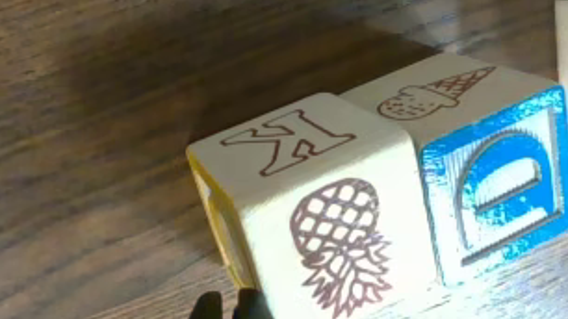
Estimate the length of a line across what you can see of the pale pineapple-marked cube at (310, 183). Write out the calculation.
Physical size ≈ 3.9 cm
Endpoints: (280, 108), (364, 316)
Size in the image = √((364 − 280)² + (316 − 108)²) = 224 px
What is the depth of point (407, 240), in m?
0.099
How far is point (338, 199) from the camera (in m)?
0.092
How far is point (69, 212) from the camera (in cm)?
11.0
